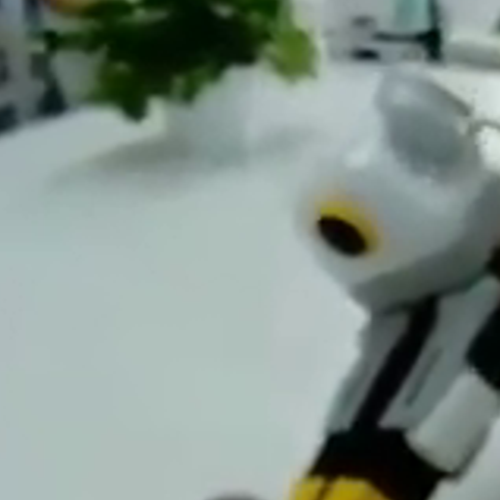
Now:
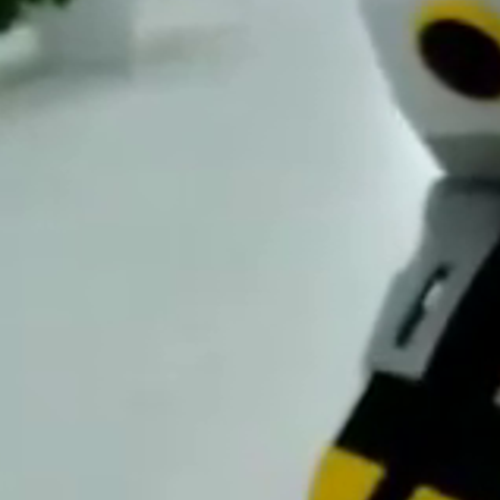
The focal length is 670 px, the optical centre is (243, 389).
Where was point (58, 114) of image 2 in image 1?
[179, 198]
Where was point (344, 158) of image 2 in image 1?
hidden
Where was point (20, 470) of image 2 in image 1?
[141, 422]
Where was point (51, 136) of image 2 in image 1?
[173, 217]
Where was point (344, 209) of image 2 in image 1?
hidden
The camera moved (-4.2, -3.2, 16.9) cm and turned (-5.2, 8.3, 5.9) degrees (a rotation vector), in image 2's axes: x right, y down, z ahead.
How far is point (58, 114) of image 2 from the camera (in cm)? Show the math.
In image 1: (179, 198)
Lens distortion: too large to triangulate
Depth ≈ 53.3 cm
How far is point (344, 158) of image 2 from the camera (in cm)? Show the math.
In image 1: hidden, so can't triangulate
Depth ≈ 39.5 cm
